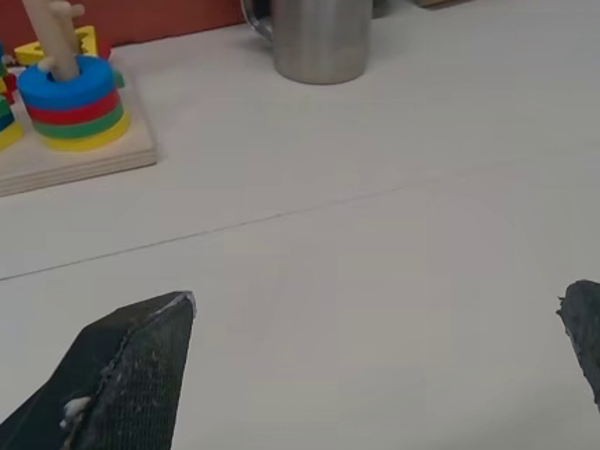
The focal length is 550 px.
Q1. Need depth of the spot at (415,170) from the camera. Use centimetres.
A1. 30.5 cm

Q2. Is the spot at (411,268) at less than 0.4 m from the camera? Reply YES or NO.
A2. YES

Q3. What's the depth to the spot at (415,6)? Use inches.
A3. 20.3 in

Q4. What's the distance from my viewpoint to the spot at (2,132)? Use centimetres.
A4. 30.7 cm

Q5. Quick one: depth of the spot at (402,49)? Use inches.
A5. 17.1 in

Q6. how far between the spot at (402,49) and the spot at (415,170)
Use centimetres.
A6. 16.9 cm

